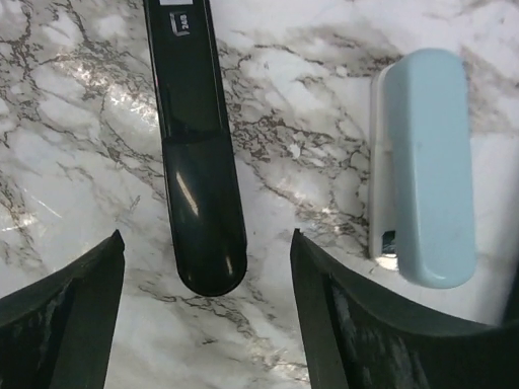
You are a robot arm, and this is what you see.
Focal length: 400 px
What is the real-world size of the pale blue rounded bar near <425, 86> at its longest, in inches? 4.0 inches
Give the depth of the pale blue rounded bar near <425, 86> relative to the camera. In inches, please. 6.7 inches
